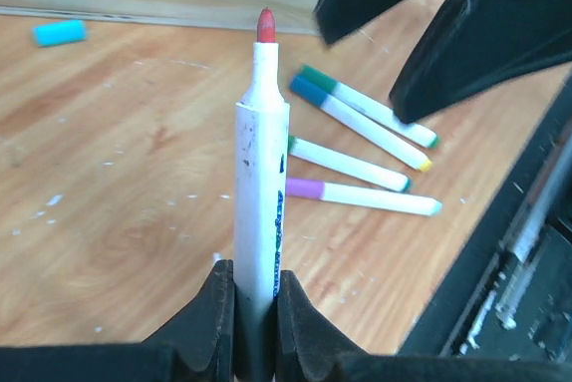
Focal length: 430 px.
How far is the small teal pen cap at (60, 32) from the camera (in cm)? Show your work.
True size ≈ 3.1 cm
Edges: (35, 37), (85, 28)
Size in the image = √((85 − 35)² + (37 − 28)²) = 51 px
Depth = focal length × true size ÷ size in the image = 430 × 3.1 ÷ 51 = 26.1 cm
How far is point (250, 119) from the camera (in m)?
0.093
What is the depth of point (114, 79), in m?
0.285
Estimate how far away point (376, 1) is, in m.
0.135
